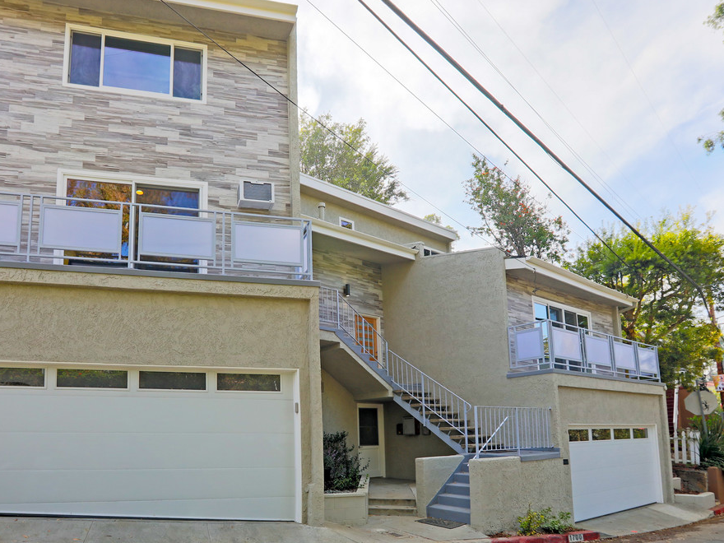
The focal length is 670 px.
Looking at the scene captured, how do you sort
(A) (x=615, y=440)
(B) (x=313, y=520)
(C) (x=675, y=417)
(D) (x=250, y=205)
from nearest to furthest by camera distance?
1. (B) (x=313, y=520)
2. (D) (x=250, y=205)
3. (A) (x=615, y=440)
4. (C) (x=675, y=417)

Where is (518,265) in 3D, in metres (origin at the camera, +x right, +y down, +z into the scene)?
(3.72, -0.15, 15.87)

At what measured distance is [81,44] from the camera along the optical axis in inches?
482

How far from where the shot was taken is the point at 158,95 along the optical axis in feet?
40.7

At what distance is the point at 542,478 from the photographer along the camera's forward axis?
12764mm

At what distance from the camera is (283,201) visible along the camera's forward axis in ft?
41.0

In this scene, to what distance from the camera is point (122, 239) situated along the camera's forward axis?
11141 mm

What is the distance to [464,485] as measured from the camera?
12.2 metres

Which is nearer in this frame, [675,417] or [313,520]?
[313,520]

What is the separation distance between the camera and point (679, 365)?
24518 millimetres

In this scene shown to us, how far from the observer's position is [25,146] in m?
11.4

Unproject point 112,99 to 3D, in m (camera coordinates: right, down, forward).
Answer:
(-4.45, -3.08, 12.10)

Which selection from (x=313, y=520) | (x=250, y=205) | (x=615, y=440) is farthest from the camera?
(x=615, y=440)

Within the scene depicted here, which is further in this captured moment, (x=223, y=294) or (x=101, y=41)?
(x=101, y=41)

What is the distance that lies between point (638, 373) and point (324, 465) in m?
9.86

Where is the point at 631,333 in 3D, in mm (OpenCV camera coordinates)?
(10735, 2475, 26556)

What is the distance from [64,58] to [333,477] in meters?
8.80

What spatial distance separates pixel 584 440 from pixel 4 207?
12.2 m

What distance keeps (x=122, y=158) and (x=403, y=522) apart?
803 cm

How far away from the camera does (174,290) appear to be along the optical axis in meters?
9.96

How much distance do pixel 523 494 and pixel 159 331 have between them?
7138 mm

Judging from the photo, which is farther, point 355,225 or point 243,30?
point 355,225

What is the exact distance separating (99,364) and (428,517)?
249 inches
